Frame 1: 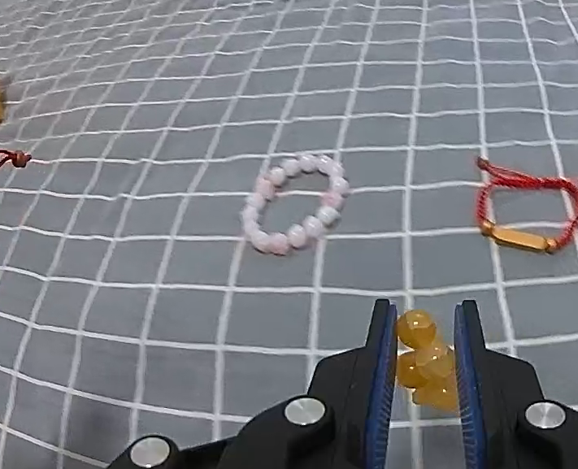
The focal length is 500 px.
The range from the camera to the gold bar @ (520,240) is 25.7 centimeters.
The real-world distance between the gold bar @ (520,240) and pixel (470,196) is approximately 4.7 centimeters.
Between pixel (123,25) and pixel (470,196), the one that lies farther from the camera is pixel (123,25).
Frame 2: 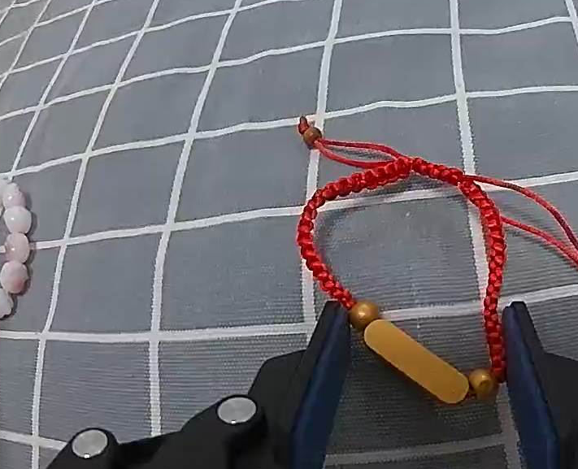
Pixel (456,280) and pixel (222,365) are 7.1 centimeters apart.
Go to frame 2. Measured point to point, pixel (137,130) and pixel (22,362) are 10.0 centimeters apart.
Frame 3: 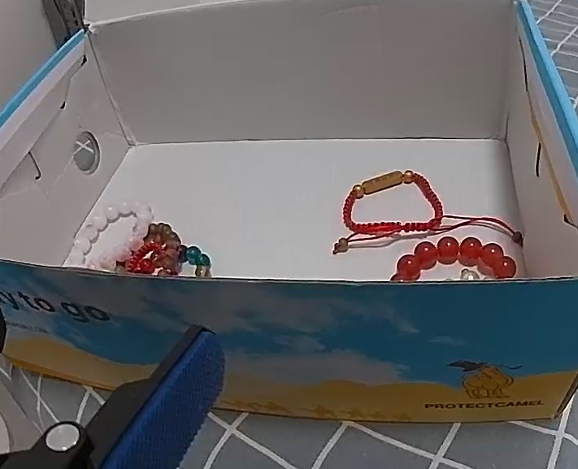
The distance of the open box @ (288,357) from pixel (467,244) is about 14.2 centimeters.
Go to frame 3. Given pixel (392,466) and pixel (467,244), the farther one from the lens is pixel (467,244).
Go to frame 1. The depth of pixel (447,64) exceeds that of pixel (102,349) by 10.2 centimeters.
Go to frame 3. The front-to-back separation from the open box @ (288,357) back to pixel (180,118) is 21.9 centimeters.
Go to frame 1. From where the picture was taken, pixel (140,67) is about 48.6 centimeters away.
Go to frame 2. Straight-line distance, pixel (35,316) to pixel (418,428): 13.8 centimeters.
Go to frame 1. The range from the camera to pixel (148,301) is 29.6 centimeters.
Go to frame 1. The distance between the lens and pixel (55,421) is 26.5 centimeters.
